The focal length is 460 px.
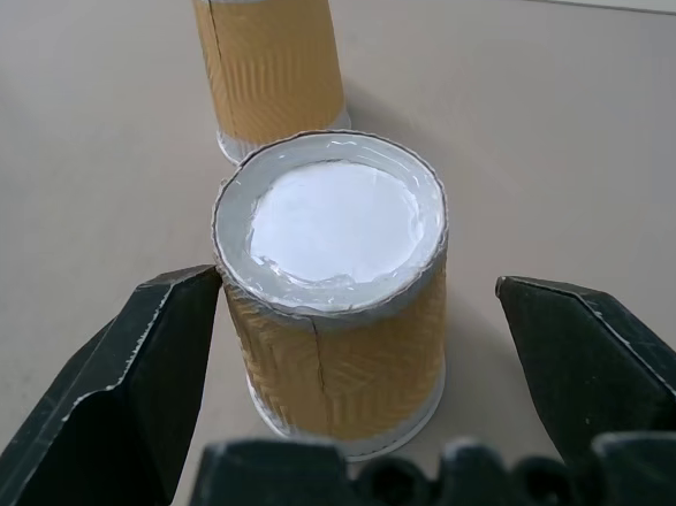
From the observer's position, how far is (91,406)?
56mm

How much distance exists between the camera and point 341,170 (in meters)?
0.107

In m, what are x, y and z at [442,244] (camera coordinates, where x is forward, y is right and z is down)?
(0.093, 0.021, -0.002)

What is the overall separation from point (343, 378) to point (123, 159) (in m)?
0.200

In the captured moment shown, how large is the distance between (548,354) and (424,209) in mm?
38

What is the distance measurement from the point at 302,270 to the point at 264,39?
0.127 m

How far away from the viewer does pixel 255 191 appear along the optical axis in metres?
0.106

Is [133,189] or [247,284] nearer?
[247,284]

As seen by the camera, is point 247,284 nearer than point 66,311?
Yes

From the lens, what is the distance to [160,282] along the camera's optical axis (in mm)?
83

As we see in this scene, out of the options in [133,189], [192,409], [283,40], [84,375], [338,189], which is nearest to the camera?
[84,375]

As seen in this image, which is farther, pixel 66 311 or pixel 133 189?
pixel 133 189

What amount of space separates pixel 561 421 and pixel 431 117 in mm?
202

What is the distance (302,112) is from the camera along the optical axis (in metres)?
0.206

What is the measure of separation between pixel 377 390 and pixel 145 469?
0.191 feet

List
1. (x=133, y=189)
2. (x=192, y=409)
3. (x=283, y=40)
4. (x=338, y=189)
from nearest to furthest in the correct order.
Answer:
(x=192, y=409)
(x=338, y=189)
(x=283, y=40)
(x=133, y=189)

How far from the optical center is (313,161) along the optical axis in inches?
4.30

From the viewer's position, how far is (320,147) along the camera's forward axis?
11.1cm

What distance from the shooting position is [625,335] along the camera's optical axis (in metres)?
0.067

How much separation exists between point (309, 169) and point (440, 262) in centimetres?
3.8

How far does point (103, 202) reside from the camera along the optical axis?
0.741ft

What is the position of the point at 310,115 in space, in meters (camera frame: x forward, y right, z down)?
(0.209, -0.013, -0.063)

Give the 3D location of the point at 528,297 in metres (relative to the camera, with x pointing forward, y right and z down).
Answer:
(0.093, 0.039, 0.009)
